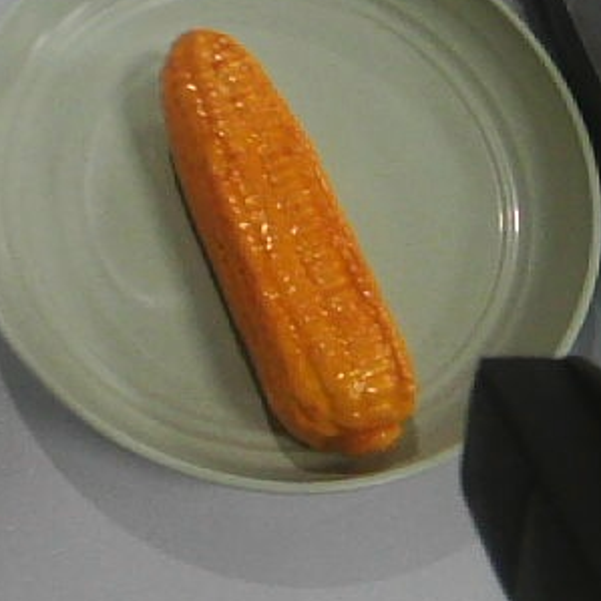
Would you say the corn is narrower than 90 mm? Answer yes or no.
Answer: yes
What 3D move in camera directions (left/right, up/down, forward/back) takes the corn at column 312, row 318 to the position of the plate at column 433, row 105?
Answer: 51 mm to the right, 62 mm up and 76 mm forward
